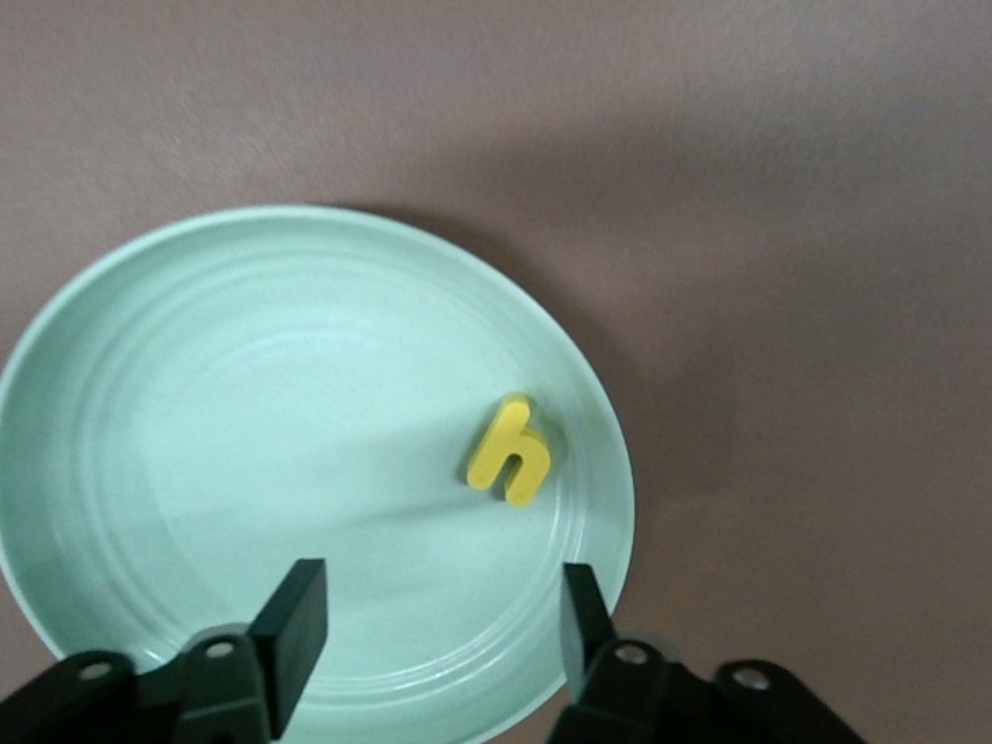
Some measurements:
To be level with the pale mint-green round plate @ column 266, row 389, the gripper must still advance 2 inches.
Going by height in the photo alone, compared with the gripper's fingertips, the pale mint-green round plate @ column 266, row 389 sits higher.
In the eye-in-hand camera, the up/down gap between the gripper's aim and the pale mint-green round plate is 2 inches up.
